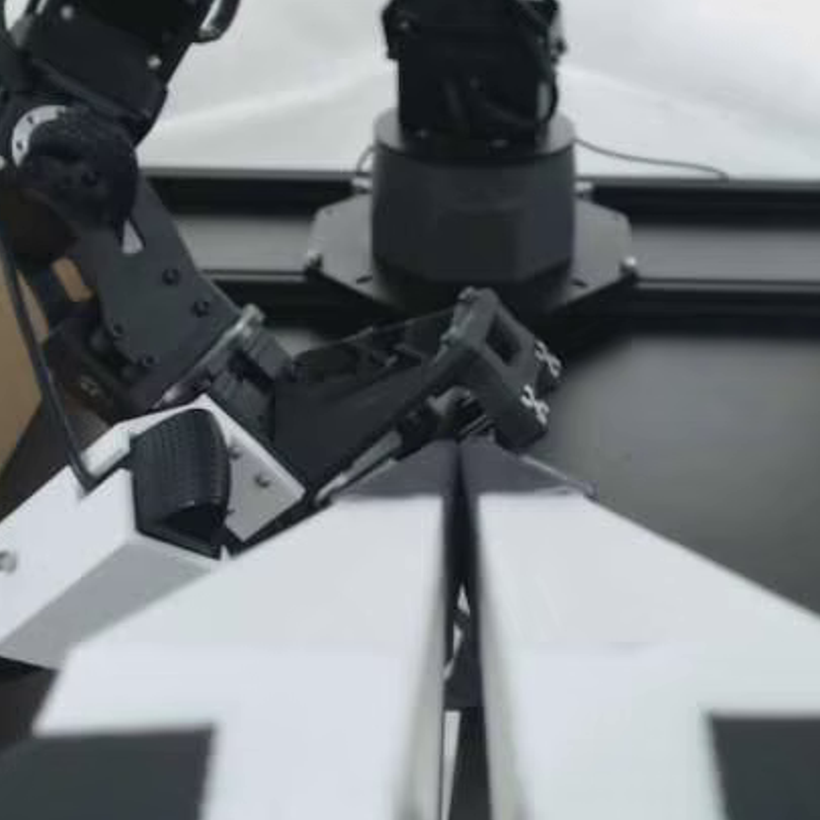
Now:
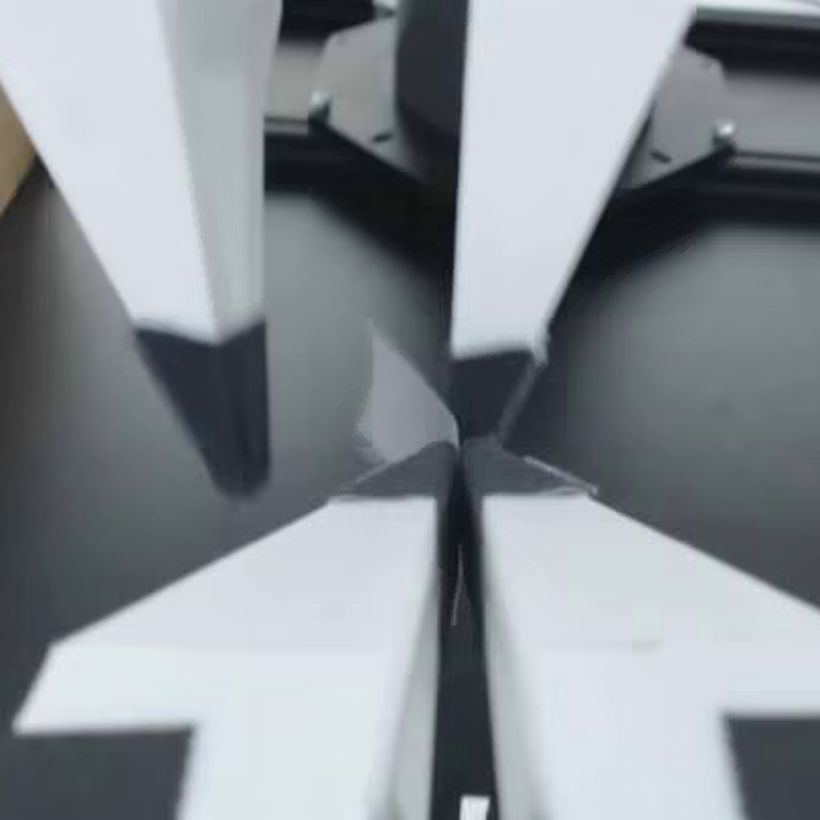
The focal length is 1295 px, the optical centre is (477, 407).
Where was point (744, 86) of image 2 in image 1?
[644, 232]
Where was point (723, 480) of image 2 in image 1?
[635, 506]
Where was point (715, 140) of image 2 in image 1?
[622, 269]
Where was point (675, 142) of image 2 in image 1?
[590, 272]
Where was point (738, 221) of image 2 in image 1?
[645, 330]
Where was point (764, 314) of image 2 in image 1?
[665, 394]
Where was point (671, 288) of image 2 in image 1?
[593, 379]
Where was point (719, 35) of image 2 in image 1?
[621, 196]
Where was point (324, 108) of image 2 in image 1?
[317, 260]
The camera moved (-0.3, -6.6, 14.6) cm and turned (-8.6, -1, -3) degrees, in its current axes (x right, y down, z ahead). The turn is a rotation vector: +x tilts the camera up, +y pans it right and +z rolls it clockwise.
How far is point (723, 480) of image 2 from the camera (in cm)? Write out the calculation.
In image 1: (635, 506)
Lens distortion: small
With the camera's turn undone = (635, 506) rotated by (8.6, 1, 3) degrees = (658, 320)
Shift in y = 320 - 480 = -160 px
Pixels from centre = 320 - 407 = -87 px
Depth = (focal length · move down - pixels from centre · move ahead) / shift = (1295 · (-6.6) - (-87) · 14.6) / (-160) = (-8547 - (-1270.2)) / (-160) = -7276.8 / (-160) = 45.5 cm
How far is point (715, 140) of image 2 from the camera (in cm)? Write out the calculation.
In image 1: (622, 269)
Lens distortion: small
With the camera's turn undone = (622, 269) rotated by (8.6, 1, 3) degrees = (662, 76)
Shift in y = 76 - 140 = -64 px
Pixels from centre = 76 - 407 = -331 px
Depth = (focal length · move down - pixels from centre · move ahead) / shift = (1295 · (-6.6) - (-331) · 14.6) / (-64) = (-8547 - (-4832.6)) / (-64) = -3714.4 / (-64) = 58.0 cm
